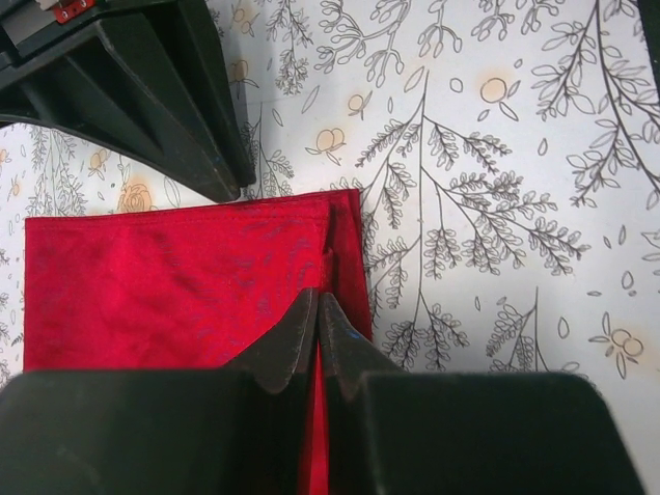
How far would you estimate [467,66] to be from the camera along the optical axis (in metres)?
0.154

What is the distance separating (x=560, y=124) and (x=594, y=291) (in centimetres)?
5.6

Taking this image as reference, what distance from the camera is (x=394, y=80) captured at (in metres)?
0.167

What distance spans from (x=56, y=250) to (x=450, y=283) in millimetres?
247

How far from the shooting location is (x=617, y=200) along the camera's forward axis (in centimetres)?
12.9

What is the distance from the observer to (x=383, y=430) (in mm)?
30

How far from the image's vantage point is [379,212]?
0.542 ft

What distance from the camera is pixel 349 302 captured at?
0.165m

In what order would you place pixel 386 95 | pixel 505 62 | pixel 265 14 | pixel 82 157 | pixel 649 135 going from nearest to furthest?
pixel 649 135 → pixel 505 62 → pixel 386 95 → pixel 265 14 → pixel 82 157

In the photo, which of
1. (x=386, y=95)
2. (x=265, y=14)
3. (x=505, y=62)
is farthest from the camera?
(x=265, y=14)

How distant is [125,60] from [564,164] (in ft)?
0.500

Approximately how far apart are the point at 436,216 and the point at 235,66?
0.428ft

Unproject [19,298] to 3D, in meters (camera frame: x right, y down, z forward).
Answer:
(-0.224, 0.037, 0.285)

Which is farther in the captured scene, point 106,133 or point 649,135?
point 106,133

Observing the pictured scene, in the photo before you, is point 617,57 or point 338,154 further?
point 338,154

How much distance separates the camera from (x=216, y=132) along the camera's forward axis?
7.11 inches

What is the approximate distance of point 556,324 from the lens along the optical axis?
0.134m

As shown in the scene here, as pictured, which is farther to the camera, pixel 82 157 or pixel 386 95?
pixel 82 157

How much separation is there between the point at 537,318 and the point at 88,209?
25.7 centimetres

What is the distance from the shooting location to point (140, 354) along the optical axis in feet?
0.712

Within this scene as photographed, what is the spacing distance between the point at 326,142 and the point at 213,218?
0.227ft

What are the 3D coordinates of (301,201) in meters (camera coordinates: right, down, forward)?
(-0.013, -0.020, 0.181)

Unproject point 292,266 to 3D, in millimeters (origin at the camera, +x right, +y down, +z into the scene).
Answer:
(-17, 8, 181)
